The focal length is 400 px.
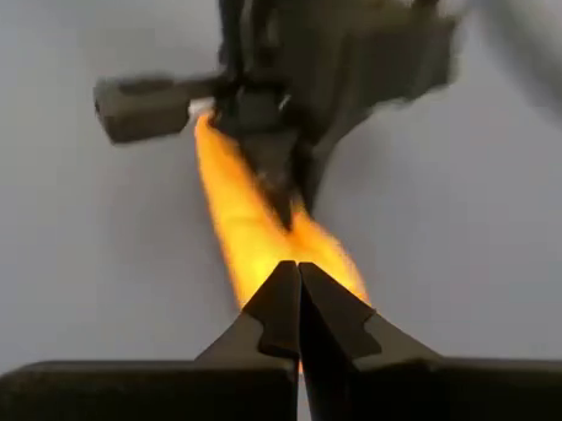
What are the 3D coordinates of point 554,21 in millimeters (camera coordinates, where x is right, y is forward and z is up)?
(241, 366, 168)

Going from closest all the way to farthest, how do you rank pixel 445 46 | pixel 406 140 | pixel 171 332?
pixel 445 46
pixel 171 332
pixel 406 140

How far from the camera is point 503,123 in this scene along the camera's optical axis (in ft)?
1.02

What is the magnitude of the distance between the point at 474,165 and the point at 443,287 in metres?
0.10

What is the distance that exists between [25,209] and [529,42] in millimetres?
413

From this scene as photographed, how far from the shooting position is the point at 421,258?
0.26 meters

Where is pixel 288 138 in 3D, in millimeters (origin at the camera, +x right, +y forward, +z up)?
(3, 203, 37)

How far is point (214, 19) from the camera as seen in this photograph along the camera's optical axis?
0.32 meters

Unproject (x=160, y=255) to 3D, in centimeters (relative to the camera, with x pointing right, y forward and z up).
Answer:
(-7.3, 23.6, -2.8)

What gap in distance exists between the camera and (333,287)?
0.09 meters

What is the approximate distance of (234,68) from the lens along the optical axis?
0.19m

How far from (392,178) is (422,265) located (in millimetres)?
62

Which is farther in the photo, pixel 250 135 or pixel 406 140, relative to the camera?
pixel 406 140

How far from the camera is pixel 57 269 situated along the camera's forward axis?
224 millimetres

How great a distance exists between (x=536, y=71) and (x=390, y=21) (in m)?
0.26

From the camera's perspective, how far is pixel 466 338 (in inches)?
9.51

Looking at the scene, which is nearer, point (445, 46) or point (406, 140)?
point (445, 46)

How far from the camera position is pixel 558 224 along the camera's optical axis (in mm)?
283

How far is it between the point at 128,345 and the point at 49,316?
0.157 ft

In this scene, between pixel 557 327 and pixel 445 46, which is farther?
pixel 557 327

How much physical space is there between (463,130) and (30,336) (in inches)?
12.45

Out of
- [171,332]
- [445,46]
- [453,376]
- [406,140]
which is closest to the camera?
[453,376]

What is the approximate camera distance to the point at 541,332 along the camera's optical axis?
0.818 ft
